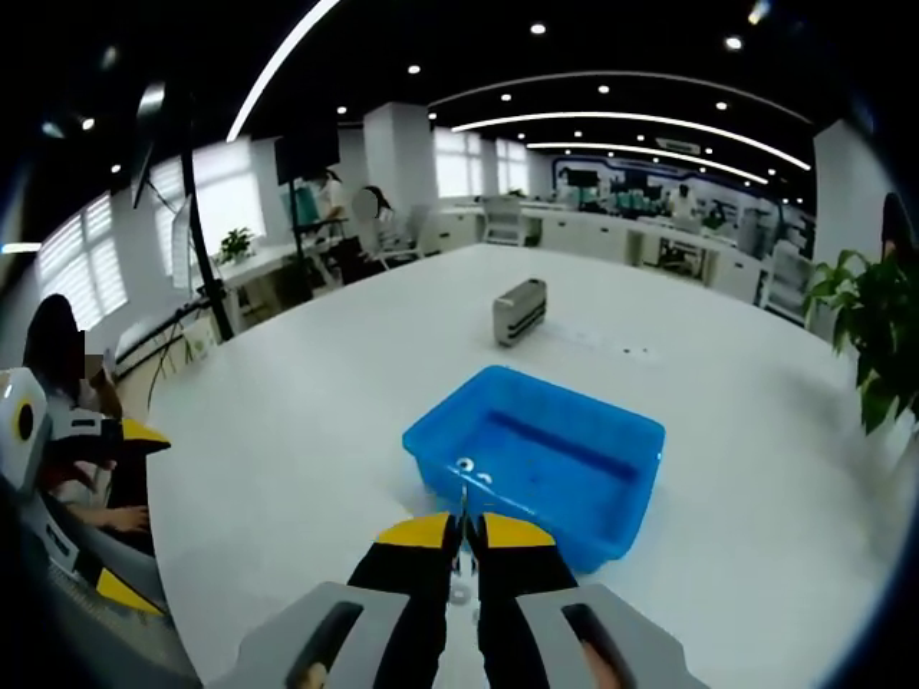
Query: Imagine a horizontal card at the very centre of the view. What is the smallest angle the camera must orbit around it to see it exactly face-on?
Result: 61 deg
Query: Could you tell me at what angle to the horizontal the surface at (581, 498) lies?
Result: 0 deg
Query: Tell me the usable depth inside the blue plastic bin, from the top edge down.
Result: 5.0 centimetres
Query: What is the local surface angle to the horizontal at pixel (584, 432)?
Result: 81 deg
